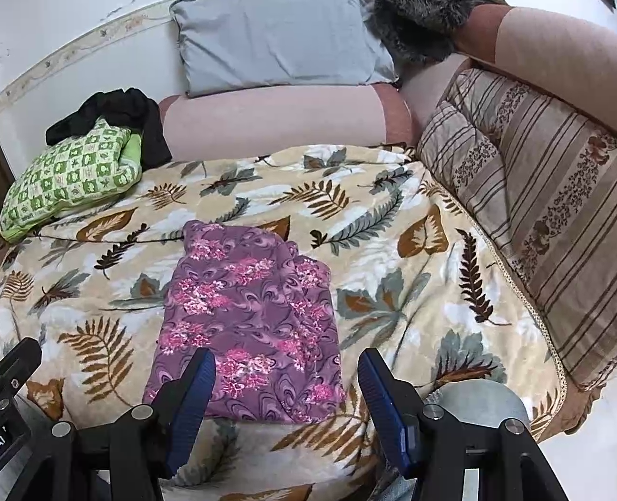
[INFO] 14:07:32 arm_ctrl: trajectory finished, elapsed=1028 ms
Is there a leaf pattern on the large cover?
Yes, the large cover has a leaf pattern.
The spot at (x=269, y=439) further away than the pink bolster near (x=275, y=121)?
No
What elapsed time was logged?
The logged elapsed time was 1028 ms.
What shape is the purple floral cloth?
It is roughly rectangular.
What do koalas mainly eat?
Eucalyptus leaves
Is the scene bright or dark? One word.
Bright
